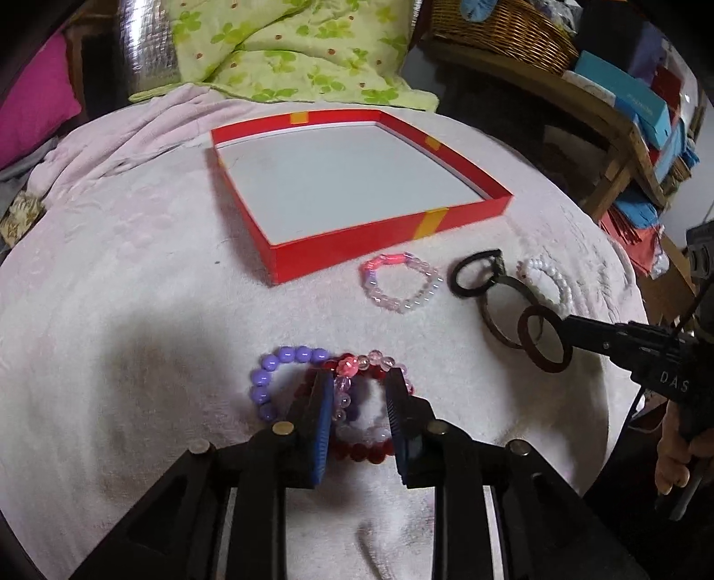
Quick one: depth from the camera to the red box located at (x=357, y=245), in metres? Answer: 0.180
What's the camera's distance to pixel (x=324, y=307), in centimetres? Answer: 16.6
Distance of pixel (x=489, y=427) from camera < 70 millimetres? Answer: no
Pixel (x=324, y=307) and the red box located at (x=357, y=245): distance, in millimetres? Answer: 48
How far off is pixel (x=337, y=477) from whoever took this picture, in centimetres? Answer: 11.2
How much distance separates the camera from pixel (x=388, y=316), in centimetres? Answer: 16.8
